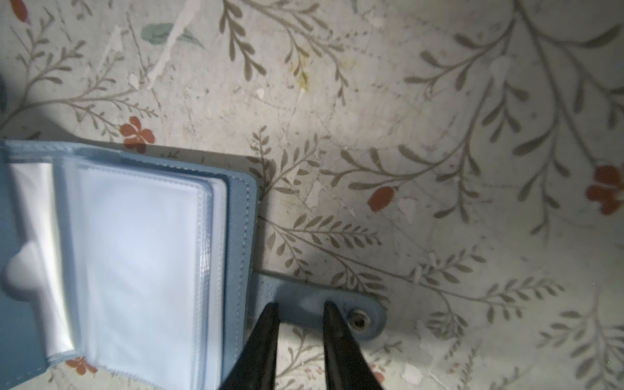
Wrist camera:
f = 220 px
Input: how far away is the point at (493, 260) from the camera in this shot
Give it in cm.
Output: 8.5 cm
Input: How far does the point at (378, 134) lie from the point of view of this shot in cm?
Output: 8.0 cm
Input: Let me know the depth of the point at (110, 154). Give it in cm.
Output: 9.2 cm
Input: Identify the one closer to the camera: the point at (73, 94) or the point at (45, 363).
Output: the point at (73, 94)
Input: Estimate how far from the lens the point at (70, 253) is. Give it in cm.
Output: 10.4 cm
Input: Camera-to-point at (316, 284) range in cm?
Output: 9.5 cm
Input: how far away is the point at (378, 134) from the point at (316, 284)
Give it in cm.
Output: 6.3 cm
